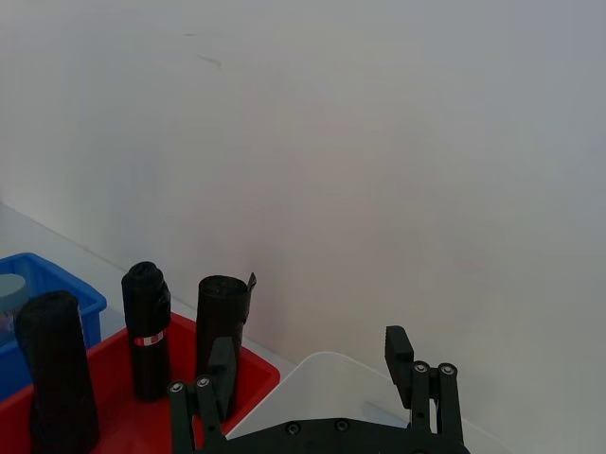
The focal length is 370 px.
Give the depth of the surface at column 572, row 124 relative to the camera.
Answer: 10.9 inches
Which one is less deep in the scene, the surface at column 225, row 308 or the surface at column 150, row 120?
Answer: the surface at column 225, row 308
I want to know how far the surface at column 408, row 61 is from the camera.
Answer: 12.6 inches
dist the surface at column 225, row 308 to the surface at column 572, row 124?
Answer: 12.5 inches
Quick one: depth of the surface at column 535, row 401?
Answer: 13.9 inches
